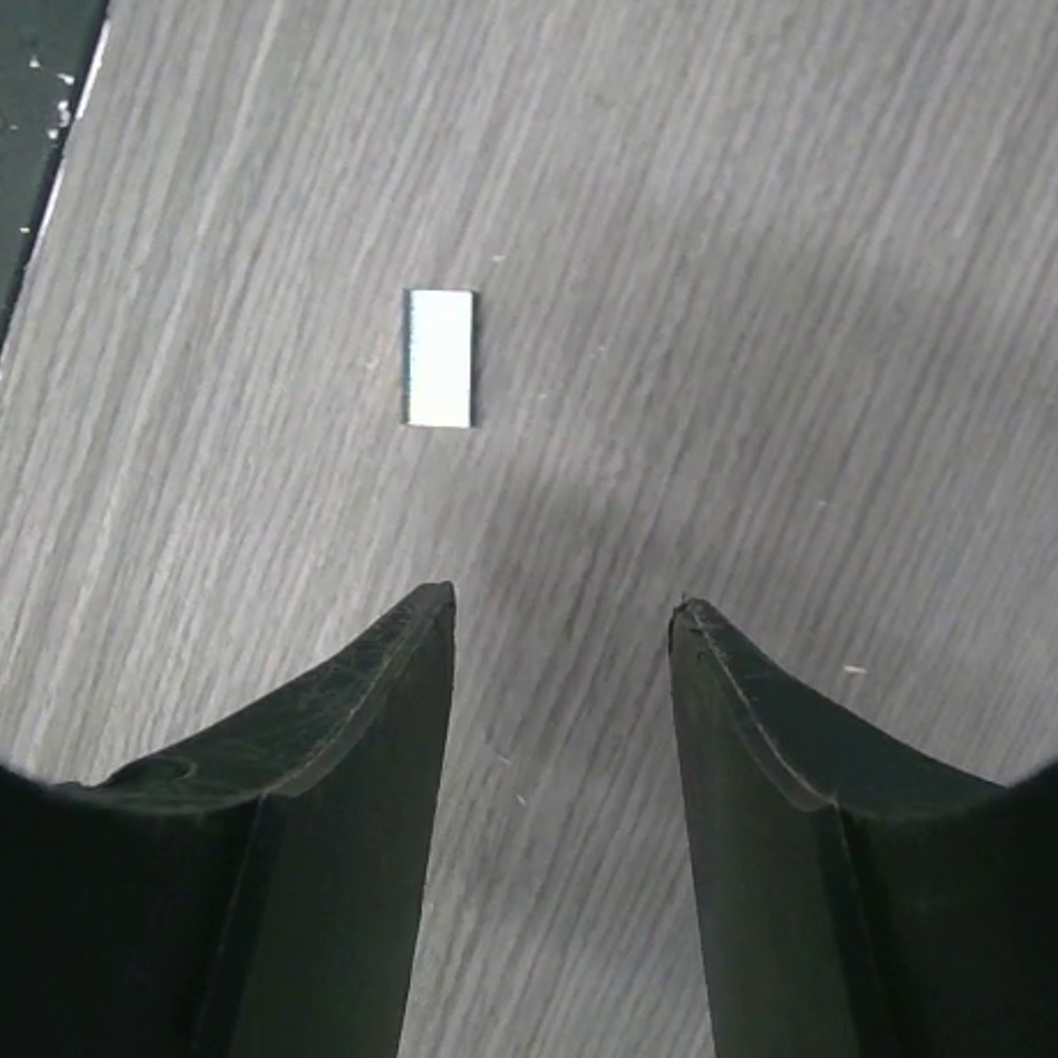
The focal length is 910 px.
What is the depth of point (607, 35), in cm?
16.0
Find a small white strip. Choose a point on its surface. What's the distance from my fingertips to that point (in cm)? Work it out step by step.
Where the fingertips would meet: pixel (558, 613), depth: about 14.9 cm
Small white strip: pixel (441, 358), depth: about 16.8 cm
Forward = object depth - fingertip depth = 16.8 - 14.9 = 1.9 cm
Right of the fingertips: about -2.2 cm
Down from the fingertips: about -4.5 cm
Total distance = sqrt(forward^2 + right^2 + down^2) = sqrt(1.9^2 + (-2.2)^2 + (-4.5)^2) = 5.4 cm
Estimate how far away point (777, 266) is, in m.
0.16
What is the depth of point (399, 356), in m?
0.17
